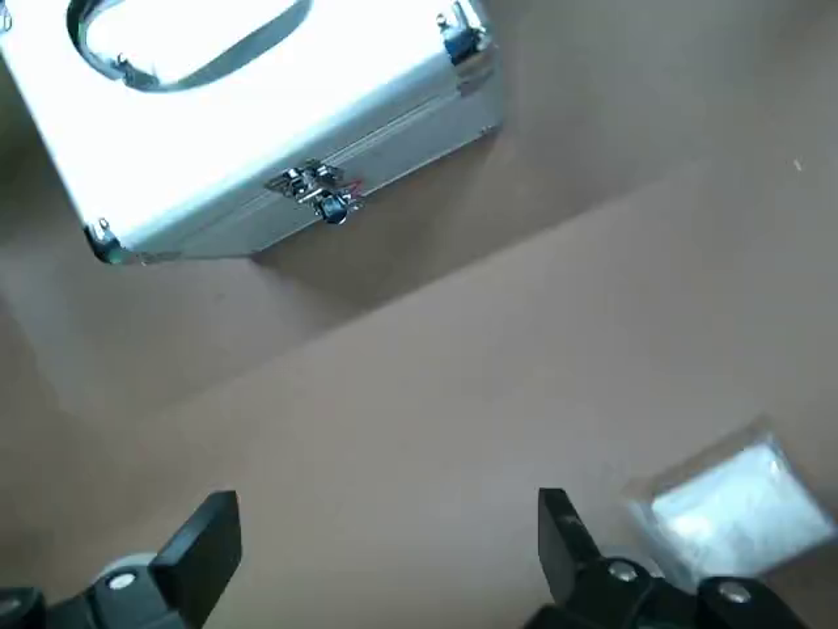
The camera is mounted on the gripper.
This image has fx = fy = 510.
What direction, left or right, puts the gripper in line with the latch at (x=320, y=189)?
Left.
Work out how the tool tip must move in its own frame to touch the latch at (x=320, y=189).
Left by 5.1 cm, up by 11.2 cm, forward by 15.4 cm.
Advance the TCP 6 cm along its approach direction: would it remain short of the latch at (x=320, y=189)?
Yep.
